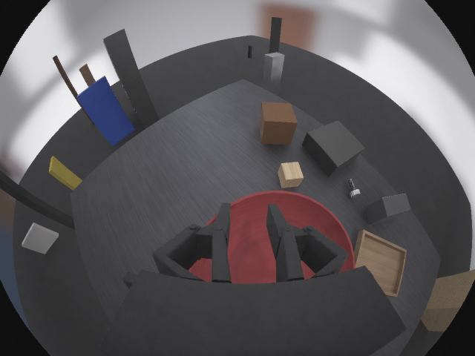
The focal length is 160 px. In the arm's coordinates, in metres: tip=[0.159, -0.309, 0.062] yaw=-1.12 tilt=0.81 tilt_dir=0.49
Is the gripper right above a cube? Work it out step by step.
Cube: at (277, 123)
Going straight down, the gripper lands at: (246, 230)
Offset right in the image: about 0.045 m
Offset up in the image: about 0.151 m
Image right, in the arm's axes = (cos(yaw), sin(yaw)) = (cos(-1.12), sin(-1.12)) = (0.436, -0.900)
Image up, in the arm's axes = (-sin(yaw), cos(yaw)) = (0.900, 0.436)
Move = offset right * image right + offset up * image up = 0.045 * (0.436, -0.900) + 0.151 * (0.900, 0.436) = (0.156, 0.025) m
New position = tip + move = (0.159, -0.309) + (0.156, 0.025) = (0.315, -0.284) m
Length of the move = sqrt(0.156^2 + 0.025^2) = 0.158 m
Lined up (within 0.02 m)? 0.158 >= 0.02, so no
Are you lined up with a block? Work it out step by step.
Block: at (290, 174)
Going straight down, the gripper lands at: (246, 230)
Offset right in the image: about 0.060 m
Offset up in the image: about 0.073 m
Image right, in the arm's axes = (cos(yaw), sin(yaw)) = (cos(-1.12), sin(-1.12)) = (0.436, -0.900)
Image up, in the arm's axes = (-sin(yaw), cos(yaw)) = (0.900, 0.436)
Move = offset right * image right + offset up * image up = 0.060 * (0.436, -0.900) + 0.073 * (0.900, 0.436) = (0.092, -0.022) m
New position = tip + move = (0.159, -0.309) + (0.092, -0.022) = (0.251, -0.331) m
Length of the move = sqrt(0.092^2 + (-0.022)^2) = 0.095 m
Lined up (within 0.02 m)? 0.095 >= 0.02, so no
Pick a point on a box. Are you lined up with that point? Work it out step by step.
Box: at (332, 147)
Going straight down, the gripper lands at: (246, 230)
Offset right in the image: about 0.140 m
Offset up in the image: about 0.123 m
Image right, in the arm's axes = (cos(yaw), sin(yaw)) = (cos(-1.12), sin(-1.12)) = (0.436, -0.900)
Image up, in the arm's axes = (-sin(yaw), cos(yaw)) = (0.900, 0.436)
Move = offset right * image right + offset up * image up = 0.140 * (0.436, -0.900) + 0.123 * (0.900, 0.436) = (0.172, -0.072) m
New position = tip + move = (0.159, -0.309) + (0.172, -0.072) = (0.331, -0.381) m
Length of the move = sqrt(0.172^2 + (-0.072)^2) = 0.186 m
Lined up (within 0.02 m)? 0.186 >= 0.02, so no
